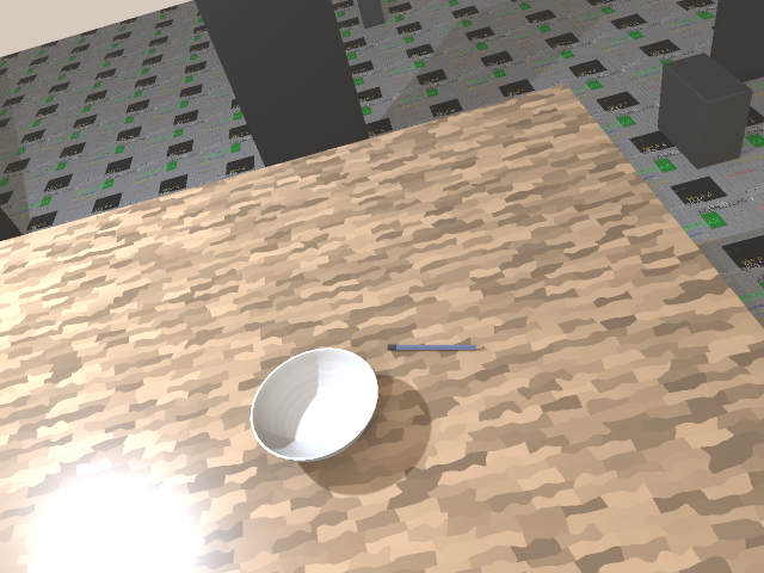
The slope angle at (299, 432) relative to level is 7°.
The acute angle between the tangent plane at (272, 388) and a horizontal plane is 63°.
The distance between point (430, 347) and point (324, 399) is 0.16 m.
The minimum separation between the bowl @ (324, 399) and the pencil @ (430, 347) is 0.07 m.
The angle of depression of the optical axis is 43°.
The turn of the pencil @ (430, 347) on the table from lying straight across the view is 11°.
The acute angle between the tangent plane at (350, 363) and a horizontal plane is 63°.
